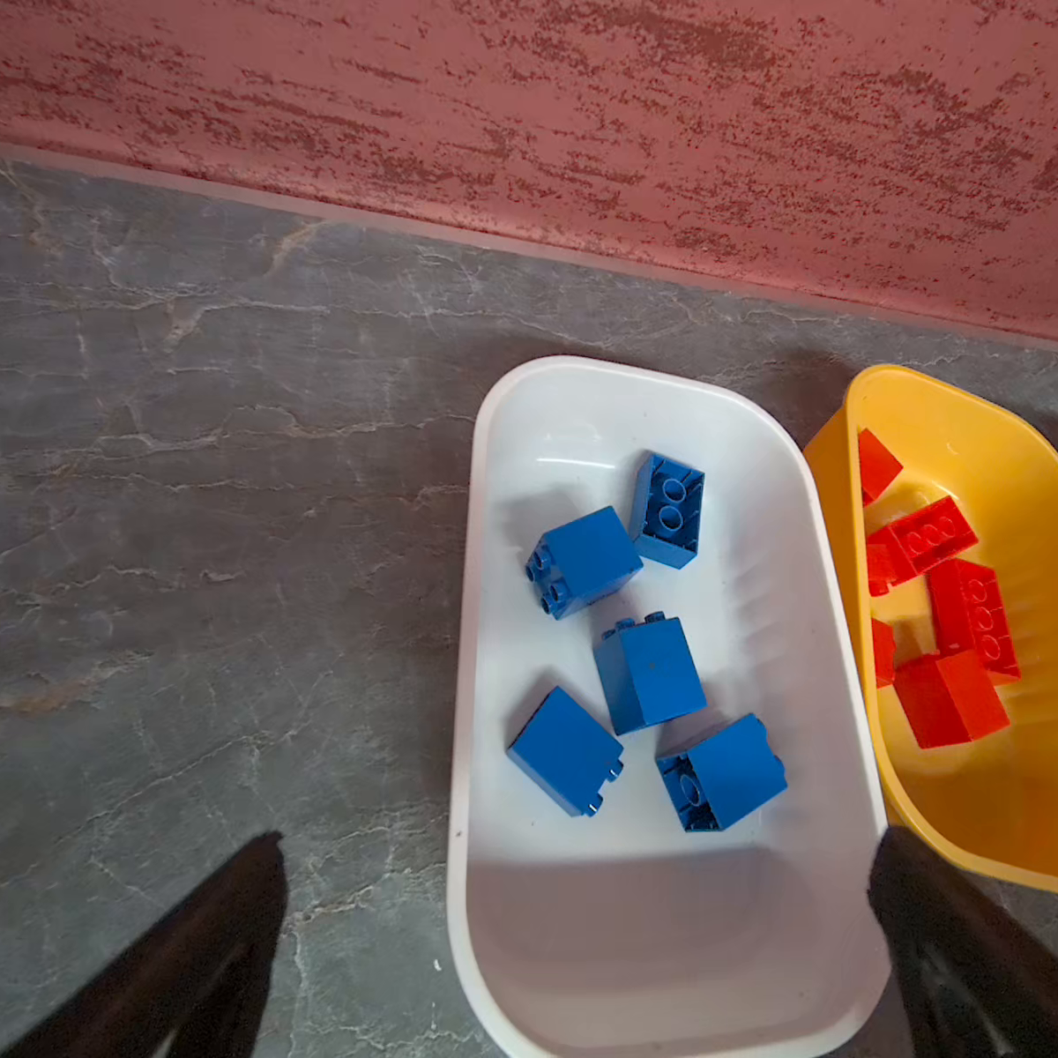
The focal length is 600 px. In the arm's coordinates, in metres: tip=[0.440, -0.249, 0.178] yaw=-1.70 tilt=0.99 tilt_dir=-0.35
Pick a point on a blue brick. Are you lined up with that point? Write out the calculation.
Blue brick: pixel (724, 777)
Spot straight below the gripper: (472, 869)
Offset right in the image ≈ 0.107 m
Offset up in the image ≈ 0.030 m
Image right, in the arm's axes = (cos(yaw), sin(yaw)) = (cos(-1.70), sin(-1.70)) = (-0.129, -0.992)
Image up, in the arm's axes = (-sin(yaw), cos(yaw)) = (0.992, -0.129)
Move = offset right * image right + offset up * image up = 0.107 * (-0.129, -0.992) + 0.030 * (0.992, -0.129) = (0.016, -0.110) m
Target = tip + move = (0.440, -0.249) + (0.016, -0.110) = (0.456, -0.359) m
Distance to move = sqrt(0.016^2 + (-0.110)^2) = 0.111 m
Lined up (within 0.02 m)? 0.111 >= 0.02, so no
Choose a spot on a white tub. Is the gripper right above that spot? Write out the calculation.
White tub: pixel (636, 938)
Spot straight below the gripper: (472, 869)
Offset right in the image ≈ 0.079 m
Offset up in the image ≈ -0.025 m
Image right, in the arm's axes = (cos(yaw), sin(yaw)) = (cos(-1.70), sin(-1.70)) = (-0.129, -0.992)
Image up, in the arm's axes = (-sin(yaw), cos(yaw)) = (0.992, -0.129)
Move = offset right * image right + offset up * image up = 0.079 * (-0.129, -0.992) + (-0.025) * (0.992, -0.129) = (-0.035, -0.075) m
Target = tip + move = (0.440, -0.249) + (-0.035, -0.075) = (0.405, -0.324) m
Distance to move = sqrt((-0.035)^2 + (-0.075)^2) = 0.083 m
Lined up (within 0.02 m)? 0.083 >= 0.02, so no
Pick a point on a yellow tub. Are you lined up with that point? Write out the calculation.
Yellow tub: pixel (1036, 806)
Spot straight below the gripper: (472, 869)
Offset right in the image ≈ 0.303 m
Offset up in the image ≈ 0.022 m
Image right, in the arm's axes = (cos(yaw), sin(yaw)) = (cos(-1.70), sin(-1.70)) = (-0.129, -0.992)
Image up, in the arm's axes = (-sin(yaw), cos(yaw)) = (0.992, -0.129)
Move = offset right * image right + offset up * image up = 0.303 * (-0.129, -0.992) + 0.022 * (0.992, -0.129) = (-0.017, -0.303) m
Target = tip + move = (0.440, -0.249) + (-0.017, -0.303) = (0.423, -0.552) m
Distance to move = sqrt((-0.017)^2 + (-0.303)^2) = 0.303 m
Lined up (within 0.02 m)? 0.303 >= 0.02, so no
